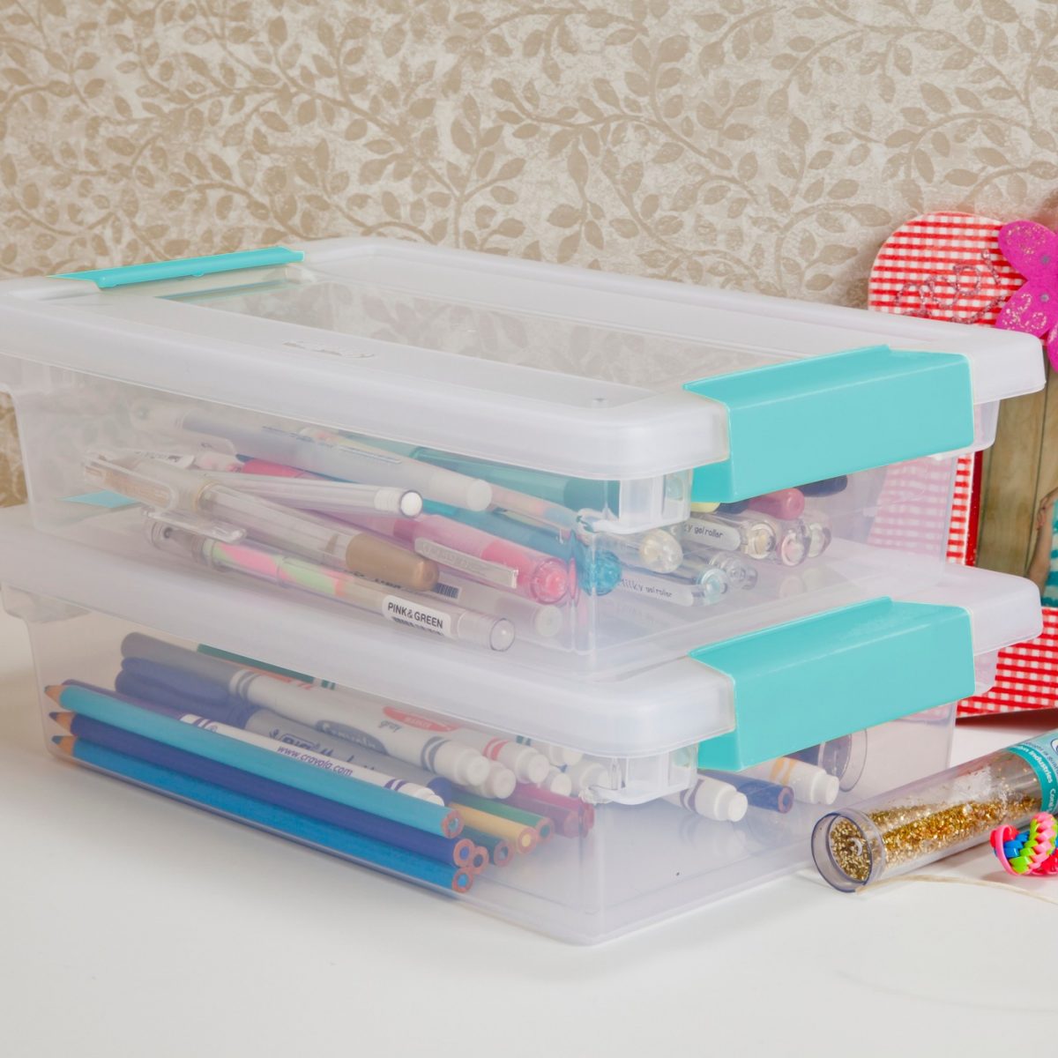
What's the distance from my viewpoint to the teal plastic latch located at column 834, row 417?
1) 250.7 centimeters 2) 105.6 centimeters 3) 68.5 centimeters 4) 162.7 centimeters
3)
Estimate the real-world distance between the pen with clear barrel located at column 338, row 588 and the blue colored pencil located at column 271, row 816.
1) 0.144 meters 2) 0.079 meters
2)
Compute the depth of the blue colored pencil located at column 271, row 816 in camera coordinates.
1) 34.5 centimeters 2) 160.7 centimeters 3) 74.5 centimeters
3)
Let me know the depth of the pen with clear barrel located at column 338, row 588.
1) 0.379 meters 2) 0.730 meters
2)
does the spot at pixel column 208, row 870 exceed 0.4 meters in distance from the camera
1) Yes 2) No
1)
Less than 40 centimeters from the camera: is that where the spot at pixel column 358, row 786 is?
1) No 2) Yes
1)
